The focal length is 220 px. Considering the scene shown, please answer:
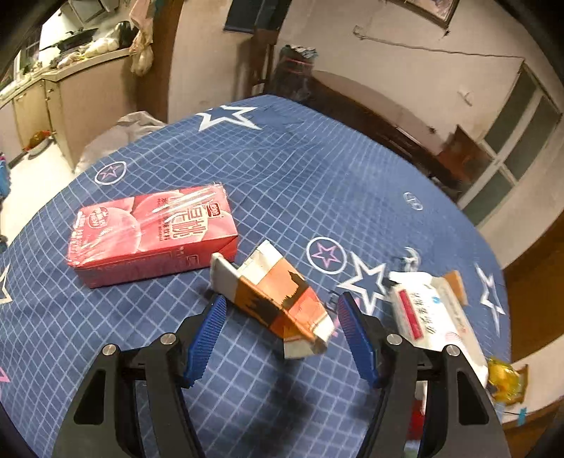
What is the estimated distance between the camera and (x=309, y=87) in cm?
76.7

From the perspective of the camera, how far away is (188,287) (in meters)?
0.16

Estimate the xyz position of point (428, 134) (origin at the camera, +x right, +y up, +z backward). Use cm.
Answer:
(85.0, 61.6, -93.7)

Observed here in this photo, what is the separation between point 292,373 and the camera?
14.2cm

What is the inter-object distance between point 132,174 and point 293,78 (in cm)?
178.4

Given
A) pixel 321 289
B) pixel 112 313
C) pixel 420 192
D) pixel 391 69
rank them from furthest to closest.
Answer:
1. pixel 391 69
2. pixel 420 192
3. pixel 321 289
4. pixel 112 313

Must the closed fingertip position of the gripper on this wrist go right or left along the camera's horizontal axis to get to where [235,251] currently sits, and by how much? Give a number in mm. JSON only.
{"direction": "left", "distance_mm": 38}

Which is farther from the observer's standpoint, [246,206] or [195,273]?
[246,206]

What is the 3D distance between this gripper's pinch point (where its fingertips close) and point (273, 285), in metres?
0.01

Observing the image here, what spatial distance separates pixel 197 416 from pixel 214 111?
446 mm

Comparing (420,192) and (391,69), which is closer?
(420,192)

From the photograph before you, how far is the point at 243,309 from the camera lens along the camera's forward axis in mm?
151

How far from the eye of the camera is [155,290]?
15.0 centimetres

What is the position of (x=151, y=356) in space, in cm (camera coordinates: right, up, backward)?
(-4.6, -4.0, -5.8)

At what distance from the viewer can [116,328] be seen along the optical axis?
0.395 feet

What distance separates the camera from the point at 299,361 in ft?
0.49

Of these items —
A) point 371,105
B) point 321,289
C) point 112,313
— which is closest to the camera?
point 112,313

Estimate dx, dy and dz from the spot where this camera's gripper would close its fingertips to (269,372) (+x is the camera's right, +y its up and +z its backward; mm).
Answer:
(-9, -63, -8)

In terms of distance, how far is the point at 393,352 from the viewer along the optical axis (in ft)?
0.20

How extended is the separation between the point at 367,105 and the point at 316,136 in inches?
23.19

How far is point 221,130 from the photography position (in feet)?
1.00

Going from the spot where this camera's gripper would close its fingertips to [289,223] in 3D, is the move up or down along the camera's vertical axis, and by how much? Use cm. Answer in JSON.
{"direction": "up", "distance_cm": 5.3}

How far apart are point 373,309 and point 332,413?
0.11m

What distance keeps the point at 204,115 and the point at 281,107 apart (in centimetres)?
18.0

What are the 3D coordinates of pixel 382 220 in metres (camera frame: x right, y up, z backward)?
(0.144, 0.029, -0.286)

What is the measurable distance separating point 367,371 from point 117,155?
0.35m
